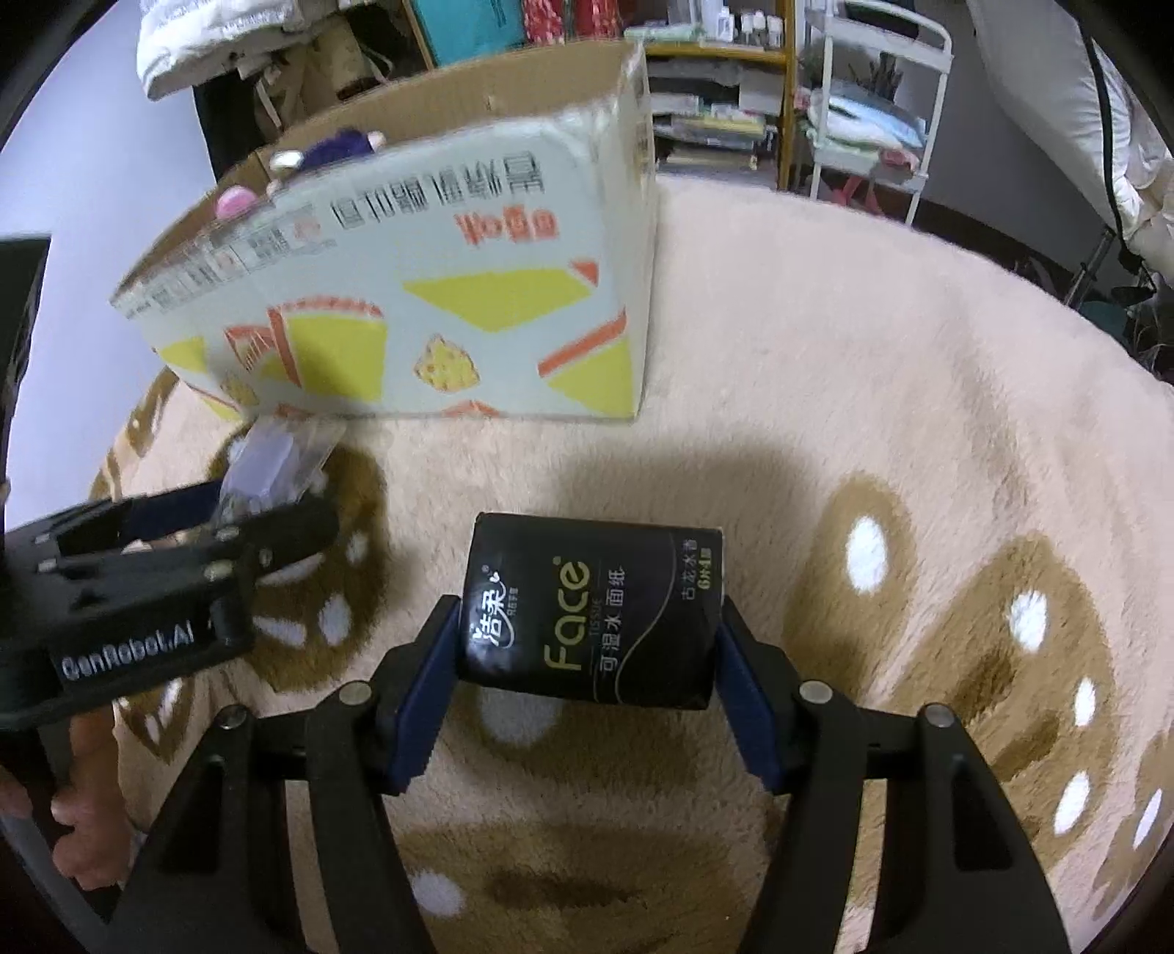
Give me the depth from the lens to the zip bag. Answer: Around 142 mm.
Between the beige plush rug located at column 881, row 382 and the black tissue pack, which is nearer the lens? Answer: The black tissue pack.
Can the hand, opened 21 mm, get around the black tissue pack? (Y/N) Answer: N.
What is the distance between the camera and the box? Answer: Around 114 mm.
